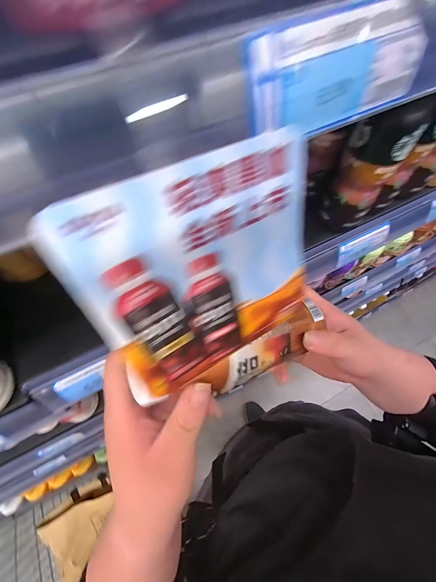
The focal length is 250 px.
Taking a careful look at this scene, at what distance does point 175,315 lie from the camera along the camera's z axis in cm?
9.3

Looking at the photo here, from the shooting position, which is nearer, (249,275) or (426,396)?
(249,275)

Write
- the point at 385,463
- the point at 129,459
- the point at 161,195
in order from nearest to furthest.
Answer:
the point at 161,195 < the point at 129,459 < the point at 385,463

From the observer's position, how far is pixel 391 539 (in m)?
0.195

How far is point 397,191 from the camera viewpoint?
11.94 inches

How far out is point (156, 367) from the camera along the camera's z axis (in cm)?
9.7

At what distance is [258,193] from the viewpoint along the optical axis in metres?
0.084

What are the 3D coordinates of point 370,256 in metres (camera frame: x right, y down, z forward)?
(0.311, -0.071, 0.512)

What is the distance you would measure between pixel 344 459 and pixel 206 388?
0.236 metres

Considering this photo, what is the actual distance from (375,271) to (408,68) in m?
0.873

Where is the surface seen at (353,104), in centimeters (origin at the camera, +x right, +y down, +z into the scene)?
(6.0, -8.3, 11.2)

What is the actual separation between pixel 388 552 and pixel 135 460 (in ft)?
0.666

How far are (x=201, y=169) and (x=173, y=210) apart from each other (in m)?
0.014

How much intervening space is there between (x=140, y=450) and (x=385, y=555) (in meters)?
0.201

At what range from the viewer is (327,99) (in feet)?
0.343

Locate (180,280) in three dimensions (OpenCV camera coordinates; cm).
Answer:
(-1.3, -0.4, 8.7)

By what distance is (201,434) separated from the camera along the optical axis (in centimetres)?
122.0

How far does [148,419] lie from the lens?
18.3cm

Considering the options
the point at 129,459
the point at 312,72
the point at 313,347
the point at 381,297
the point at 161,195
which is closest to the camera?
the point at 161,195

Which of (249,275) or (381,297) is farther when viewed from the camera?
(381,297)

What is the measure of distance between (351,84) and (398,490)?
30.3 centimetres

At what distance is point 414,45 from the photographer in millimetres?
105

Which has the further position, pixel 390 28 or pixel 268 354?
pixel 268 354
